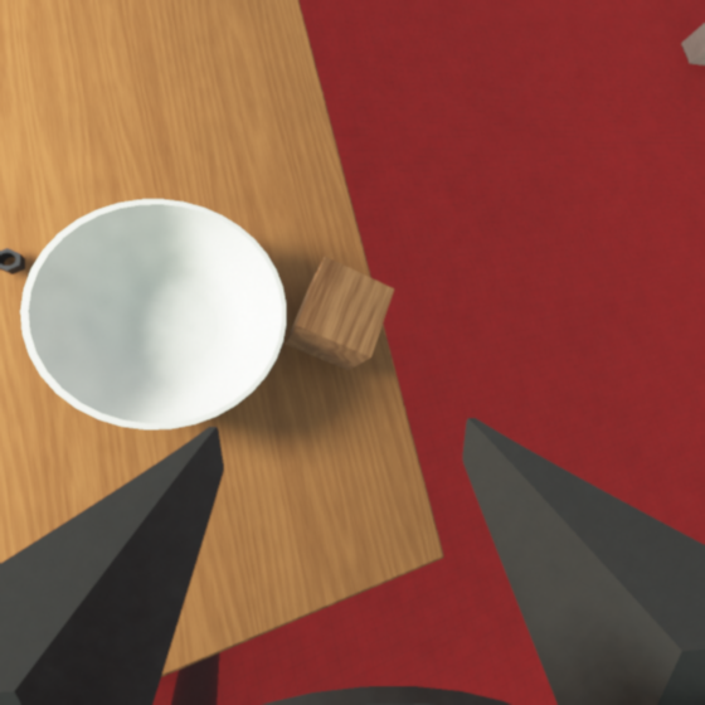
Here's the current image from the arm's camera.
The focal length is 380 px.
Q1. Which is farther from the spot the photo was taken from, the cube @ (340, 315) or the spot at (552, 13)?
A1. That would be the spot at (552, 13).

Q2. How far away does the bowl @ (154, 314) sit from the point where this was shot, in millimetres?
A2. Depth: 255 millimetres.

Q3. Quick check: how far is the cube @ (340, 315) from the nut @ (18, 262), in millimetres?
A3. They're about 200 millimetres apart.

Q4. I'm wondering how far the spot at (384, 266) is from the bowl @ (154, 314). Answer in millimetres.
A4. About 1200 millimetres.

